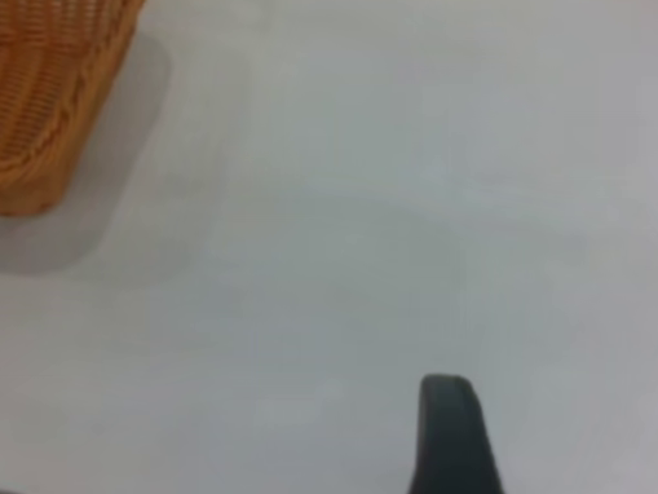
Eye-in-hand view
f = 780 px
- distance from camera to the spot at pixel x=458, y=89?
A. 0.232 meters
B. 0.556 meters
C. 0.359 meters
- B.
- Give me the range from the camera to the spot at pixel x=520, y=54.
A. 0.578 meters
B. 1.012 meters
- A.
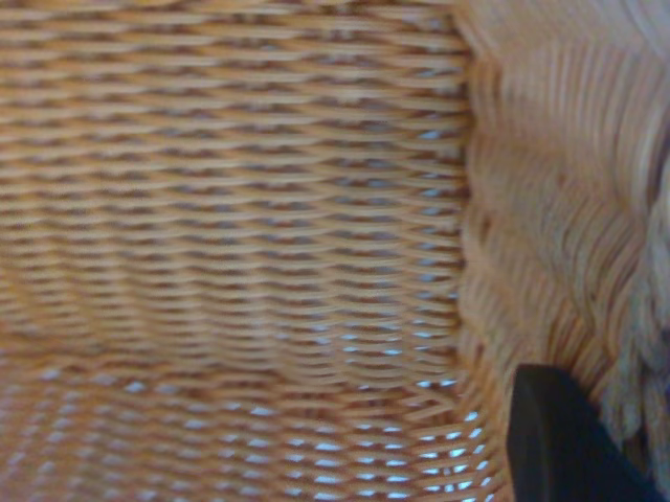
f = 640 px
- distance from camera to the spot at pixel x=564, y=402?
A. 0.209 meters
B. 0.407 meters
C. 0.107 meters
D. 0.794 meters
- C.
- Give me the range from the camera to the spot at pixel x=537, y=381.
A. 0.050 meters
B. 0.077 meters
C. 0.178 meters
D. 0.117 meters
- D.
